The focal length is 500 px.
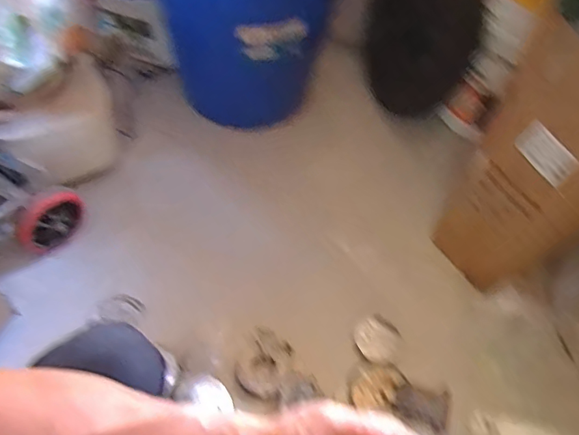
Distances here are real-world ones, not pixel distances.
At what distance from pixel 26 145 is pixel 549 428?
107.3 centimetres

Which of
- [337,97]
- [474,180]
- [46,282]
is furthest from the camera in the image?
[337,97]

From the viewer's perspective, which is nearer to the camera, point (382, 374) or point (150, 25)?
point (382, 374)

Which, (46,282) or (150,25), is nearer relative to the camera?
(46,282)

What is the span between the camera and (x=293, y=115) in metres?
1.376

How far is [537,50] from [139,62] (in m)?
0.943

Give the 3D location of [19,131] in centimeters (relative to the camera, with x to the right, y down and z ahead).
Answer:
(-48.6, -15.5, 89.7)

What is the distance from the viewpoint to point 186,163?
4.319 ft

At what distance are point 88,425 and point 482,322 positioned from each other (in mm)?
793

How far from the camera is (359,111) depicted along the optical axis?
1.357 meters

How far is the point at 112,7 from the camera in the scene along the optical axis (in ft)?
3.777

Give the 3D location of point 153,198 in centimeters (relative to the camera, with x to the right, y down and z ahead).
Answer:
(-34.6, -4.7, 126.6)

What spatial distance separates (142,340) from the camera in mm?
528

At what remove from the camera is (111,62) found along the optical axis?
1271 millimetres

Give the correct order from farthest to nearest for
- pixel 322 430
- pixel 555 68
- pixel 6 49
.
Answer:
pixel 555 68
pixel 6 49
pixel 322 430

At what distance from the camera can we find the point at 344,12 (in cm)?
135.2

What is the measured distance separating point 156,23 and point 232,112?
0.280 metres

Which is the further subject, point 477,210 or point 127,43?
point 127,43

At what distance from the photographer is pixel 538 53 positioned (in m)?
0.840

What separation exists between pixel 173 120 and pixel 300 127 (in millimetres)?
345

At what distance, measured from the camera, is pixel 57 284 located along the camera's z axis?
104.9 cm

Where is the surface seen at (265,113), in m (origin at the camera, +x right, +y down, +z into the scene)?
(-0.063, -0.276, 1.326)

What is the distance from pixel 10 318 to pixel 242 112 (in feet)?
2.391
